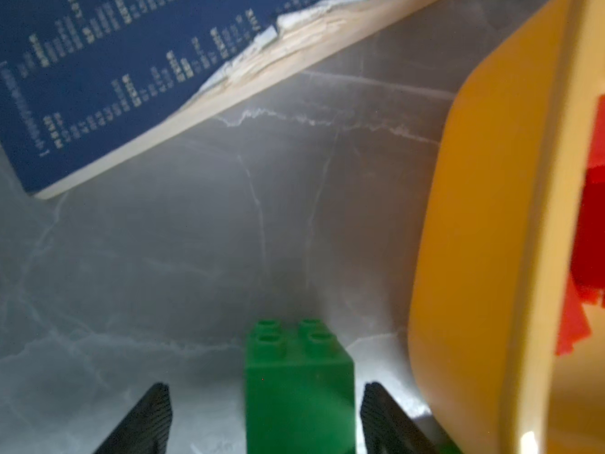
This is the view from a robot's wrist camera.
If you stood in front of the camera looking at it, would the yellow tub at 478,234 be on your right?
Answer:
no
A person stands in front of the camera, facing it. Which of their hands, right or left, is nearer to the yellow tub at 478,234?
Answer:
left
